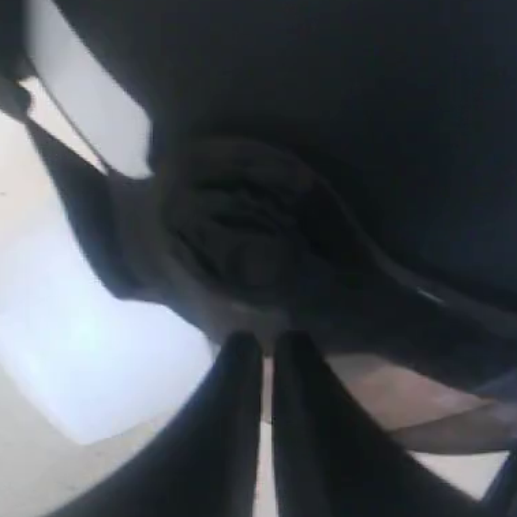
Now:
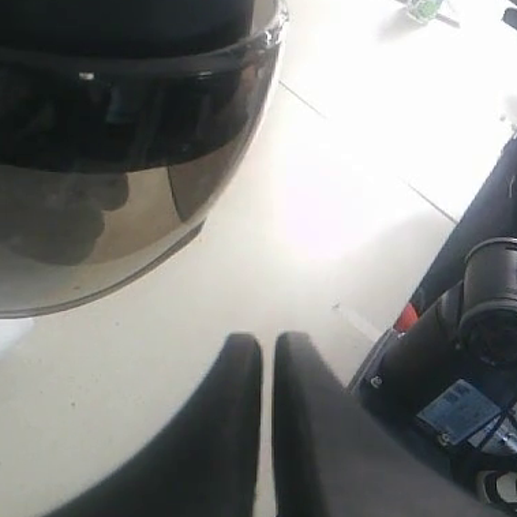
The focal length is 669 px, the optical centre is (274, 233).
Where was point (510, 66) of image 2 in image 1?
out of view
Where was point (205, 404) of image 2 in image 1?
on the gripper
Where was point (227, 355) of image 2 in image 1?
on the gripper
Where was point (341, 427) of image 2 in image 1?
on the gripper
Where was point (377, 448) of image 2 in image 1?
on the gripper
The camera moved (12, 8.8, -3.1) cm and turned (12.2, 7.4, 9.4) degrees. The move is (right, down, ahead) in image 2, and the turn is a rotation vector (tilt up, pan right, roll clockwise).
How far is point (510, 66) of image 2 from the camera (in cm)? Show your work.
Same point in image 1: out of view, so can't triangulate
Depth ≈ 148.9 cm
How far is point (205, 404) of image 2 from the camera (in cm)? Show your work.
Same point in image 1: it moves with the camera, so can't triangulate
Depth ≈ 8.8 cm
